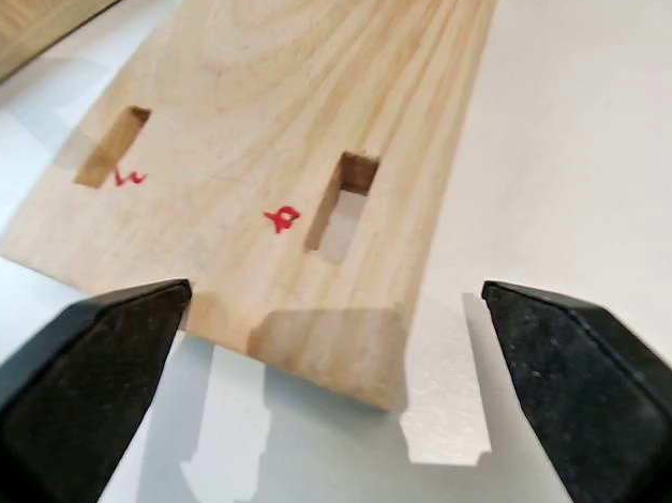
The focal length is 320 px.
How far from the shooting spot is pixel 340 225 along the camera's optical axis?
0.123 meters

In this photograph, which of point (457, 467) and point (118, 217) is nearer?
point (457, 467)

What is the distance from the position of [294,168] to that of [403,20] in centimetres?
8.0

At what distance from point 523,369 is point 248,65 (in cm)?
14.3

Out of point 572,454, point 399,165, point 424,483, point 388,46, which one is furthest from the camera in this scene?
point 388,46

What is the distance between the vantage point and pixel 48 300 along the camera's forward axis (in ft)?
0.429

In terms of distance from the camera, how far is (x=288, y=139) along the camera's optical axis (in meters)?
0.121

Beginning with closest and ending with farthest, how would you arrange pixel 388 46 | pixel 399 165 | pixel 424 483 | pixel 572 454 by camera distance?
pixel 572 454 → pixel 424 483 → pixel 399 165 → pixel 388 46

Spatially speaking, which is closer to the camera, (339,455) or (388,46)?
(339,455)

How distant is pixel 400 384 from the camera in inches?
3.84

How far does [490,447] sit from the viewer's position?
87 millimetres

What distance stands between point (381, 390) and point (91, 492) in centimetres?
6.6

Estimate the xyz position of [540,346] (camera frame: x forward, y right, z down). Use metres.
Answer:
(0.071, 0.046, 0.021)

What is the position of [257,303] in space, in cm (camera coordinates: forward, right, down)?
(9.8, -2.4, 1.6)

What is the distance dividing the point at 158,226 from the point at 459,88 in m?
0.117

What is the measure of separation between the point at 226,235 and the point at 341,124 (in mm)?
58

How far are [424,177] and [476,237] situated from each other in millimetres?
28

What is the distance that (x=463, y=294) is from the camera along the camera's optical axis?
0.351 feet

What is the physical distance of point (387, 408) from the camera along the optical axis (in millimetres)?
86

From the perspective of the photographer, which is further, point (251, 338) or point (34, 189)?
point (34, 189)

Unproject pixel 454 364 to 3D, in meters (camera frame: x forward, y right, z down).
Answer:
(0.098, 0.037, 0.035)

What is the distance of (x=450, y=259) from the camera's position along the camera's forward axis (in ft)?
0.369

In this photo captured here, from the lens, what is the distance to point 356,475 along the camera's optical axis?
3.48 inches
